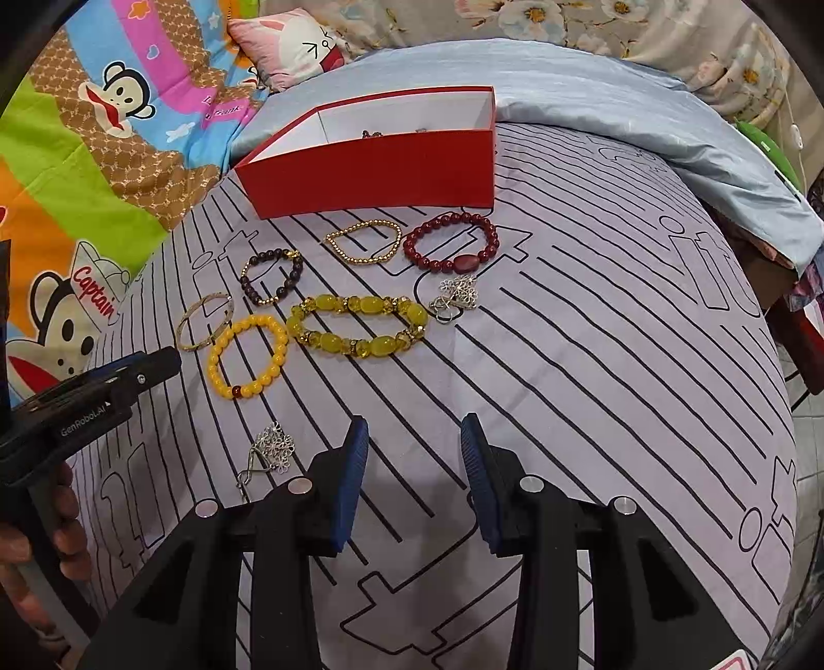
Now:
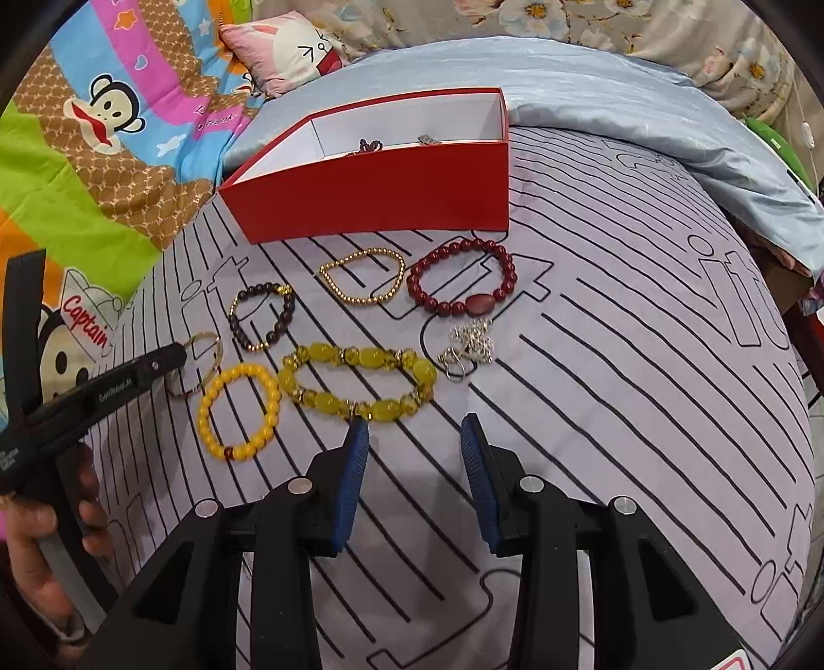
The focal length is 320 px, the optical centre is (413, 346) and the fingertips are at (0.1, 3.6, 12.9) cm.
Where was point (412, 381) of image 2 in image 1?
[406, 323]
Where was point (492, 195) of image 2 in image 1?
[479, 176]
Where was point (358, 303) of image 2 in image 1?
[360, 263]
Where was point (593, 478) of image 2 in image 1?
[569, 406]
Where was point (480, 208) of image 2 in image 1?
[468, 187]
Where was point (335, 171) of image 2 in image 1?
[340, 154]
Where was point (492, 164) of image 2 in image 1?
[480, 149]
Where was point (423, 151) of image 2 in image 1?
[418, 137]
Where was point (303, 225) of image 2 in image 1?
[310, 203]
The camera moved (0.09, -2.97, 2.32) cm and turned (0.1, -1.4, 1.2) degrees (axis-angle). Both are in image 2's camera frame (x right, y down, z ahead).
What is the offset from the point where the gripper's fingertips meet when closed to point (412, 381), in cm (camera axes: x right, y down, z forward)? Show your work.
Match in image 1: (406, 323)
Lens distortion: small
With the camera's turn undone = (406, 323) rotated by (-0.1, 1.4, -1.2) degrees = (413, 324)
Shift in y = 324 - 381 = -57 px
Pixels from centre = 324 - 346 = -22 px
Depth = (focal length * move down - pixels from centre * move ahead) / shift = (320 * (-2.97) - (-22) * 2.32) / (-57) = (-950.4 - (-51.04)) / (-57) = -899.36 / (-57) = 15.8 cm
Right of the camera = (x - centre x) * depth / focal length = (412 - 413) * 15.8 / 320 = 0.0 cm
Down from the camera = (y - centre y) * depth / focal length = (381 - 346) * 15.8 / 320 = 1.7 cm
From the fingertips = (right, down, depth) - fingertips = (0.0, 1.7, 15.8) - (0.1, 3.6, 12.9) = (-0.1, -1.9, 2.9) cm
If I closed now, would that point be between the fingertips? no
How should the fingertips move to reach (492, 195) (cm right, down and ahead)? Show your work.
Match in image 1: (479, 176)
Lens distortion: too large to triangulate
Estimated depth ≈ 18.0 cm
Right of the camera ≈ 4.9 cm
Down from the camera ≈ -9.5 cm
From the fingertips = (right, down, depth) - fingertips = (4.9, -9.5, 18.0) - (0.1, 3.6, 12.9) = (4.8, -13.1, 5.1) cm
If I closed now, would that point be between the fingertips? no
